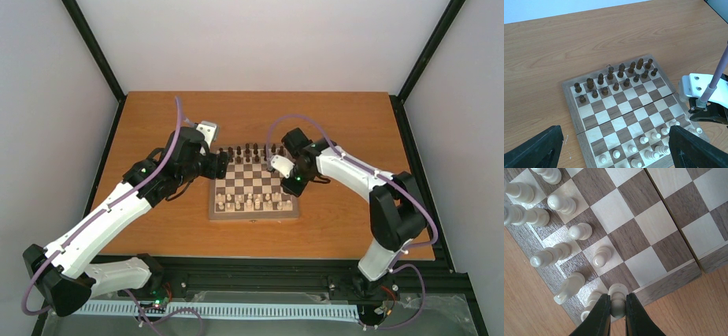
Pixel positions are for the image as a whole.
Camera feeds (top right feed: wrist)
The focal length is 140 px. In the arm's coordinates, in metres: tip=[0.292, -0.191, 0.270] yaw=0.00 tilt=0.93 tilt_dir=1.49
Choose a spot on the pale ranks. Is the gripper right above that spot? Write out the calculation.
Pale ranks: pixel (656, 136)
Spot straight below the gripper: (604, 150)
Error right in the image ≈ 0.118 m
Error up in the image ≈ 0.032 m
Image right, in the arm's axes = (cos(yaw), sin(yaw)) = (cos(0.00), sin(0.00)) = (1.000, 0.000)
Image up, in the arm's axes = (-sin(yaw), cos(yaw)) = (0.000, 1.000)
Move = error right · image right + error up · image up = 0.118 · (1.000, 0.000) + 0.032 · (0.000, 1.000) = (0.118, 0.032) m
Target = tip + move = (0.292, -0.191) + (0.118, 0.032) = (0.410, -0.159) m
Distance to move = √(0.118² + 0.032²) = 0.122 m
Lined up (within 0.02 m)? 0.122 ≥ 0.02, so no
